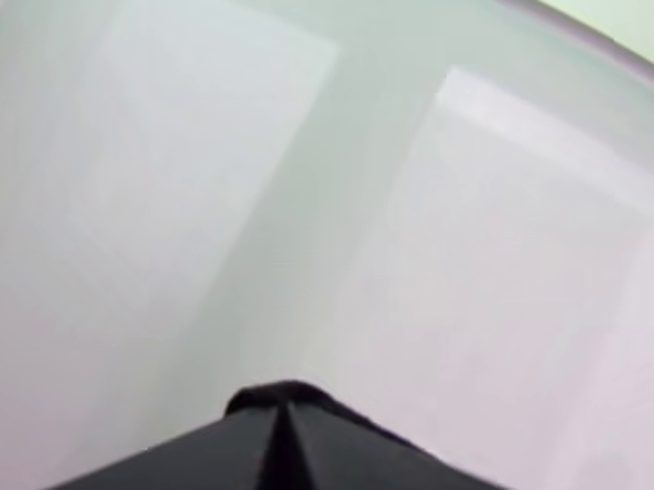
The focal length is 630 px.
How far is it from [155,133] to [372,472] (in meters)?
0.711

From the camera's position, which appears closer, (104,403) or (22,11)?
(104,403)

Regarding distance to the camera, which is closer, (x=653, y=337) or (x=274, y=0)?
(x=653, y=337)

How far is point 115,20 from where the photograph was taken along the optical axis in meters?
0.761

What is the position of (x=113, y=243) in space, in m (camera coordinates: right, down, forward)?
(-0.246, -0.002, 0.698)

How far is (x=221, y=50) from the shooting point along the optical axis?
0.751 m

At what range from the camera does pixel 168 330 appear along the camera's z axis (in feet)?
2.222

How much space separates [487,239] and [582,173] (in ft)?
0.502

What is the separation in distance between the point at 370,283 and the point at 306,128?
0.196 m

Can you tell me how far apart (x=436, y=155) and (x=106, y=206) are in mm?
392

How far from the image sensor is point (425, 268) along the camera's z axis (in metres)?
0.696

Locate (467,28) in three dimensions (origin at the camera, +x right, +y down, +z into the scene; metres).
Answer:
(0.183, -0.278, 0.762)

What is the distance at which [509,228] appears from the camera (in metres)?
0.707

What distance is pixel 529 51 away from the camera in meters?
0.756

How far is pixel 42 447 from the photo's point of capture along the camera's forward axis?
2.113ft

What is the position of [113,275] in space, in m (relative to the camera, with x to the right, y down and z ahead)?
(-0.243, 0.035, 0.690)

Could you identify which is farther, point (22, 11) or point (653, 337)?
point (22, 11)

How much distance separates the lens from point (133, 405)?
0.659 meters

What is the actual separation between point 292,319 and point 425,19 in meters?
0.414

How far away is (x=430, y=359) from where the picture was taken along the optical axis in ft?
2.213

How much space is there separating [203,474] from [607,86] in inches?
32.10
